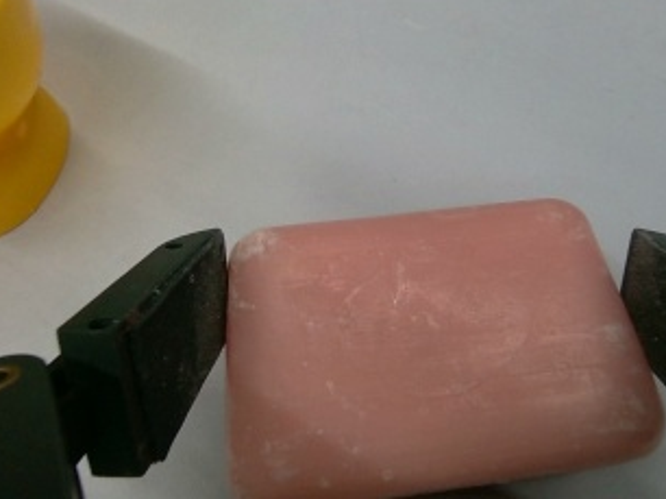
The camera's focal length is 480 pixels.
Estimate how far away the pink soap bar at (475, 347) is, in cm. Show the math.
Actual size ≈ 6.9 cm
Edge pixels: (229, 373), (632, 331)
Size in pixels = √((632 - 229)² + (373 - 331)²) = 405 px
Depth = focal length × actual size / size in pixels = 480 × 6.9 / 405 = 8.2 cm
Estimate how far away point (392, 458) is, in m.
0.071
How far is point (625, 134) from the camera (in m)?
0.147
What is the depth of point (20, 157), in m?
0.122
